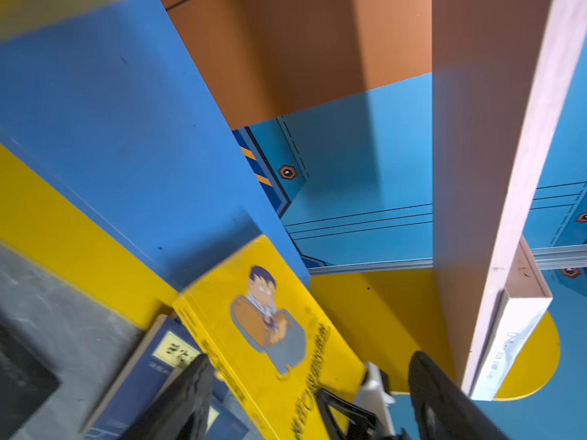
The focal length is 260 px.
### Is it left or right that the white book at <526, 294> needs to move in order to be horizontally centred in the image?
left

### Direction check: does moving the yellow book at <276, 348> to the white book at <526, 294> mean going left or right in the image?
right

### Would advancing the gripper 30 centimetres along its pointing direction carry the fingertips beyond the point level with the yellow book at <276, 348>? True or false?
True.

